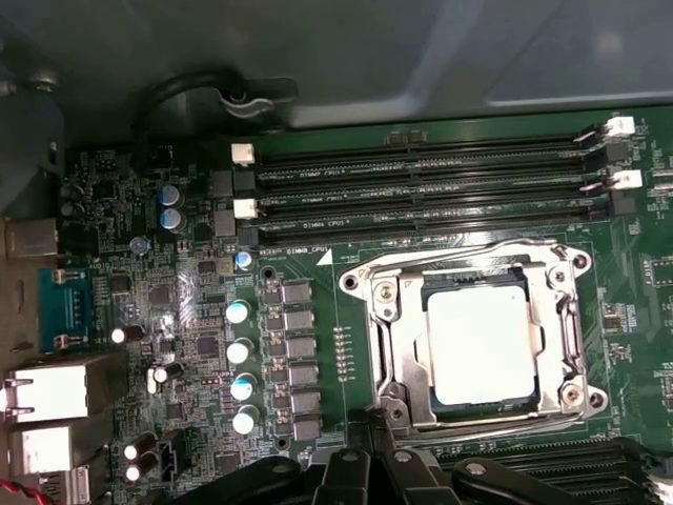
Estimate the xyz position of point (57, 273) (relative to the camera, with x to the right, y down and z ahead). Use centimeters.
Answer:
(-10.6, 0.6, 15.7)

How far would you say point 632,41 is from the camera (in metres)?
0.127

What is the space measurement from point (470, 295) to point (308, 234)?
67 mm

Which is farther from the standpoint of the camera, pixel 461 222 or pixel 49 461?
pixel 461 222

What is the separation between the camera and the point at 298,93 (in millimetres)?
150

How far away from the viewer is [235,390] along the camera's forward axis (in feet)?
0.505

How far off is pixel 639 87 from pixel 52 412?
0.241m

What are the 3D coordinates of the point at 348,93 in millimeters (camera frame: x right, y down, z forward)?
(5, -61, 153)

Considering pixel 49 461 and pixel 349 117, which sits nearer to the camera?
pixel 49 461

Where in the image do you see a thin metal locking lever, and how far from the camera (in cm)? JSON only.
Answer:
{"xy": [463, 256], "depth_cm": 16.5}

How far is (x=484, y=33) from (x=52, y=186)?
163mm

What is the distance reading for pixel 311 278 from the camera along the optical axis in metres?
0.165

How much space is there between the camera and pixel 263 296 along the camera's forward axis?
16.4 cm

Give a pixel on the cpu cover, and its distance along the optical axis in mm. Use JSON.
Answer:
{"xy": [396, 341], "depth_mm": 159}

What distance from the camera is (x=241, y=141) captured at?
168mm

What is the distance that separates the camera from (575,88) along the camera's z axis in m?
0.157

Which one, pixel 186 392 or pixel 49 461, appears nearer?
pixel 49 461

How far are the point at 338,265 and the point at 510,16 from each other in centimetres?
9.9

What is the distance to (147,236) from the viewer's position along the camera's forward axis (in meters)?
0.165
